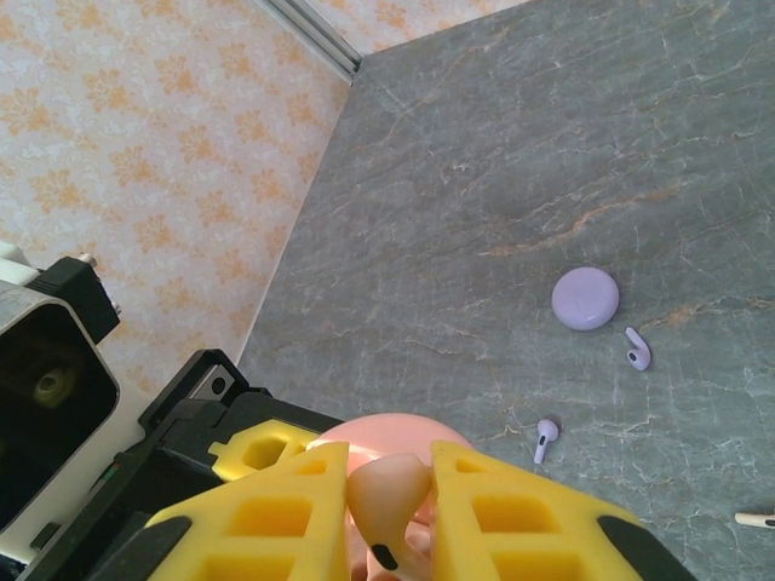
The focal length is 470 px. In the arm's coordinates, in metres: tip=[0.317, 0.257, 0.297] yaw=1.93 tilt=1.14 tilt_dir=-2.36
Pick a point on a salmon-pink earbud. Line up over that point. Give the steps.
Salmon-pink earbud: pixel (394, 494)
Going straight down, the gripper lands at: (710, 523)
Error right in the picture ≈ 0.006 m (as if seen from straight overhead; perspective puts the point's pixel left of the landing spot)
Error up in the picture ≈ -0.006 m (as if seen from straight overhead; perspective puts the point's pixel above the landing spot)
Picture right, in the arm's axes = (cos(yaw), sin(yaw)) = (cos(1.93), sin(1.93)) = (-0.352, 0.936)
Picture up, in the arm's axes = (-sin(yaw), cos(yaw)) = (-0.936, -0.352)
Move = error right × picture right + error up × picture up = 0.006 × (-0.352, 0.936) + (-0.006) × (-0.936, -0.352) = (0.004, 0.008) m
New position = tip + move = (0.317, 0.257) + (0.004, 0.008) = (0.321, 0.265) m
Length of the move = √(0.004² + 0.008²) = 0.009 m
Already lined up (within 0.02 m)? 0.009 < 0.02, so yes
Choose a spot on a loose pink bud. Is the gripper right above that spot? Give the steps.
Loose pink bud: pixel (757, 518)
Going straight down, the gripper lands at: (710, 523)
Error right in the picture ≈ 0.024 m
Error up in the picture ≈ 0.002 m
Picture right, in the arm's axes = (cos(yaw), sin(yaw)) = (cos(1.93), sin(1.93)) = (-0.352, 0.936)
Picture up, in the arm's axes = (-sin(yaw), cos(yaw)) = (-0.936, -0.352)
Move = error right × picture right + error up × picture up = 0.024 × (-0.352, 0.936) + 0.002 × (-0.936, -0.352) = (-0.010, 0.022) m
New position = tip + move = (0.317, 0.257) + (-0.010, 0.022) = (0.307, 0.279) m
Length of the move = √((-0.010)² + 0.022²) = 0.024 m
Lined up (within 0.02 m)? 0.024 ≥ 0.02, so no
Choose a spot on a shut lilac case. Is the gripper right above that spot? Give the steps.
Shut lilac case: pixel (585, 298)
Going straight down, the gripper lands at: (710, 523)
Error right in the picture ≈ -0.033 m
Error up in the picture ≈ 0.153 m
Picture right, in the arm's axes = (cos(yaw), sin(yaw)) = (cos(1.93), sin(1.93)) = (-0.352, 0.936)
Picture up, in the arm's axes = (-sin(yaw), cos(yaw)) = (-0.936, -0.352)
Move = error right × picture right + error up × picture up = -0.033 × (-0.352, 0.936) + 0.153 × (-0.936, -0.352) = (-0.132, -0.085) m
New position = tip + move = (0.317, 0.257) + (-0.132, -0.085) = (0.185, 0.172) m
Length of the move = √((-0.132)² + (-0.085)²) = 0.157 m
Lined up (within 0.02 m)? 0.157 ≥ 0.02, so no
